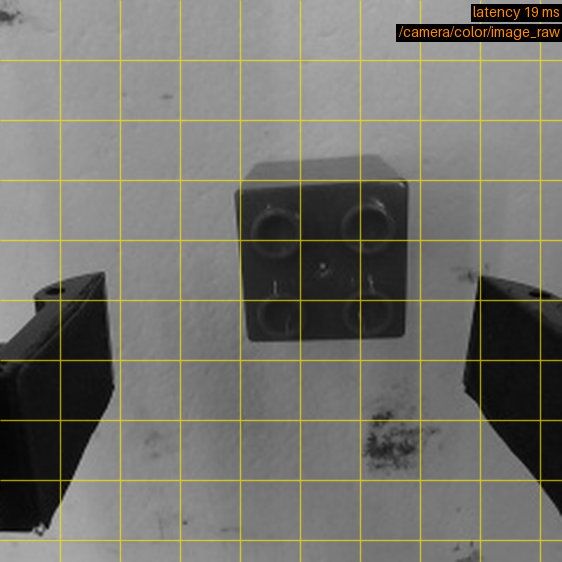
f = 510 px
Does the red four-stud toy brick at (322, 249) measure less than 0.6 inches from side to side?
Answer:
no
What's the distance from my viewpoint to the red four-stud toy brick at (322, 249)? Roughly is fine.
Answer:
4 inches
